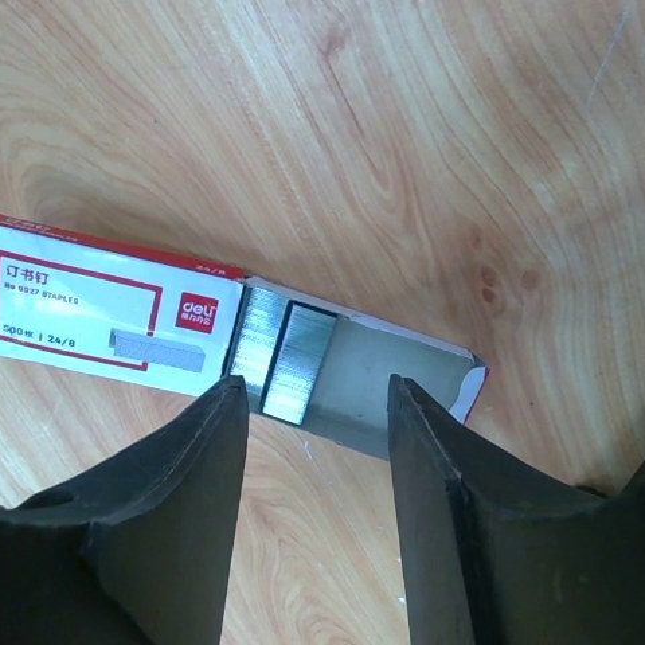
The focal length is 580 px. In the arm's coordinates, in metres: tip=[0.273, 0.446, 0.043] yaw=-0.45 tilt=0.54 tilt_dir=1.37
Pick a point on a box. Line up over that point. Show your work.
Box: at (94, 305)
Spot straight below the gripper: (304, 363)
Error right in the picture ≈ -0.053 m
Error up in the picture ≈ 0.020 m
Picture right, in the arm's axes = (cos(yaw), sin(yaw)) = (cos(-0.45), sin(-0.45)) = (0.900, -0.435)
Picture up, in the arm's axes = (-sin(yaw), cos(yaw)) = (0.435, 0.900)
Move = error right × picture right + error up × picture up = -0.053 × (0.900, -0.435) + 0.020 × (0.435, 0.900) = (-0.039, 0.041) m
Goal = tip + move = (0.273, 0.446) + (-0.039, 0.041) = (0.234, 0.487) m
Distance to move = √((-0.039)² + 0.041²) = 0.057 m
Lined up before the move (within 0.02 m)? 0.057 ≥ 0.02, so no
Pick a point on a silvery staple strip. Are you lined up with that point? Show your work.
Silvery staple strip: at (153, 350)
Spot straight below the gripper: (304, 363)
Error right in the picture ≈ -0.040 m
Error up in the picture ≈ 0.006 m
Picture right, in the arm's axes = (cos(yaw), sin(yaw)) = (cos(-0.45), sin(-0.45)) = (0.900, -0.435)
Picture up, in the arm's axes = (-sin(yaw), cos(yaw)) = (0.435, 0.900)
Move = error right × picture right + error up × picture up = -0.040 × (0.900, -0.435) + 0.006 × (0.435, 0.900) = (-0.033, 0.023) m
Goal = tip + move = (0.273, 0.446) + (-0.033, 0.023) = (0.240, 0.469) m
Distance to move = √((-0.033)² + 0.023²) = 0.040 m
Lined up (within 0.02 m)? 0.040 ≥ 0.02, so no
